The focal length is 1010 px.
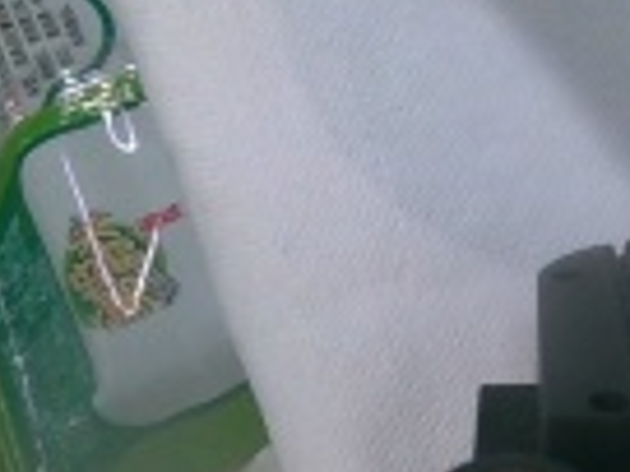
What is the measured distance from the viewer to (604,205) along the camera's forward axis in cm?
10.7

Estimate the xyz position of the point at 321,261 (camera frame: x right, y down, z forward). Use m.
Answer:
(0.001, 0.003, 0.123)

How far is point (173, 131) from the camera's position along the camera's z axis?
0.438 ft

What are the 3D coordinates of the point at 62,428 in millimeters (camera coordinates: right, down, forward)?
(-33, 26, 146)

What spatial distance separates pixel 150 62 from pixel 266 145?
0.066ft

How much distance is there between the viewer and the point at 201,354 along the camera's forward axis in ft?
0.451

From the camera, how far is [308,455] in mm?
98

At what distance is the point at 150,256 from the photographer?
5.70 inches

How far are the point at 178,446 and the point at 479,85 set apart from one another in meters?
0.063

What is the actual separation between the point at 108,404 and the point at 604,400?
0.262 feet

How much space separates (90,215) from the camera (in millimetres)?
150

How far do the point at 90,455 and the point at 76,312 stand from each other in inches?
0.77

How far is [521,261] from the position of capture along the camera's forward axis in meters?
0.103

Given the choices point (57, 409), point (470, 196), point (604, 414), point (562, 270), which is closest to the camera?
point (604, 414)

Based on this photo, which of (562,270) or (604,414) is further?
(562,270)

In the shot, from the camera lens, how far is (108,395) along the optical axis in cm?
13.8

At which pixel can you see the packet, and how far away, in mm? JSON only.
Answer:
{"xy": [48, 340], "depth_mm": 153}
